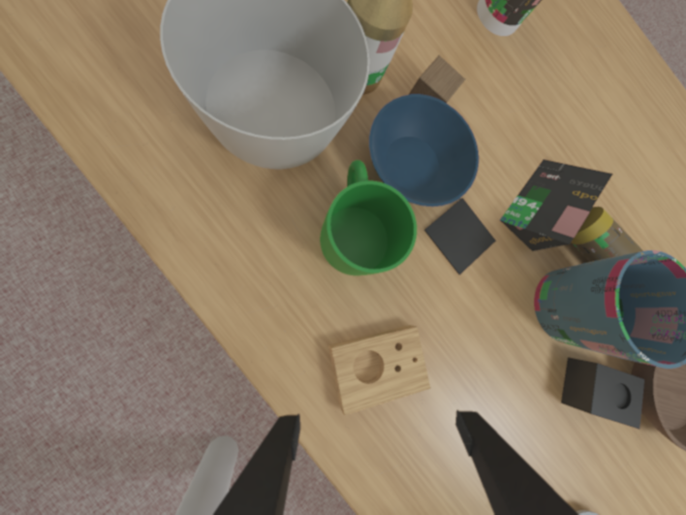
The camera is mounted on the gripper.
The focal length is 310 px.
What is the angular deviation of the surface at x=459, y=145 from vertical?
32 degrees
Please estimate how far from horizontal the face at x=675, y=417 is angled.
0 degrees
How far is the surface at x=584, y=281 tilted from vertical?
5 degrees
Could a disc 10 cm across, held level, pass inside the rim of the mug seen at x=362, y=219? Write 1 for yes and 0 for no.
0
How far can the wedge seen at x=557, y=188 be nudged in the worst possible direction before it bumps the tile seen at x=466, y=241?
2 cm
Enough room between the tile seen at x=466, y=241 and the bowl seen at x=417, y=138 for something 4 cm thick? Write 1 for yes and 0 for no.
0
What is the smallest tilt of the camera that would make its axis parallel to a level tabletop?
76 degrees
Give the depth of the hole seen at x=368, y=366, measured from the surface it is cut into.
1 cm
